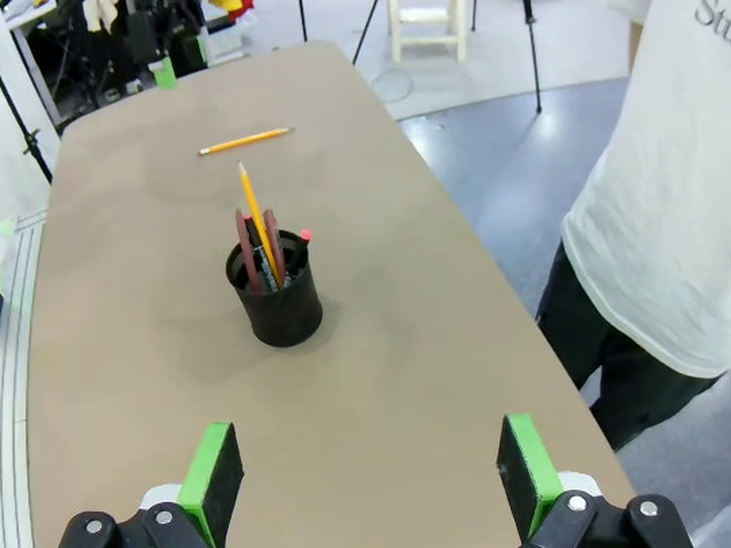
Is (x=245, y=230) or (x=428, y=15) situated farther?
(x=428, y=15)

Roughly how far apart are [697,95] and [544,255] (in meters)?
1.452

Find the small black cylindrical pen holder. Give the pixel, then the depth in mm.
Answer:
(278,309), 470 mm

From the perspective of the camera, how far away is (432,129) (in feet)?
7.599

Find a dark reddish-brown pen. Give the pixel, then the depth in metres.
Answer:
(247, 256), 0.479 metres

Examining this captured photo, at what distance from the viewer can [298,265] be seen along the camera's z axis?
495 mm

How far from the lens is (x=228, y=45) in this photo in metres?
2.874

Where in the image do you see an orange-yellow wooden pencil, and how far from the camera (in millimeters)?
(242, 141), 758 millimeters

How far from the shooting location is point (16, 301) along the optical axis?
77.0cm

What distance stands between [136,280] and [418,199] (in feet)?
1.278

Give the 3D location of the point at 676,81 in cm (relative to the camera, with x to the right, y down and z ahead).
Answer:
(31.2, -19.6, 40.0)

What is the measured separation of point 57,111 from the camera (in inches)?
106.68

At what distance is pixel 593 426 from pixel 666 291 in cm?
20.2

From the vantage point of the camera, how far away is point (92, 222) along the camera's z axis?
2.231 feet

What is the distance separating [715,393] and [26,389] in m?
1.900

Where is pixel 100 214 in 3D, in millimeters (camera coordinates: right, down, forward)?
(-412, -96, 689)

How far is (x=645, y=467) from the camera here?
1244mm

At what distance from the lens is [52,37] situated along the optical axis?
278.5 cm

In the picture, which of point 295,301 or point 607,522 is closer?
point 607,522

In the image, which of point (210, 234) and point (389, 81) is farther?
point (389, 81)
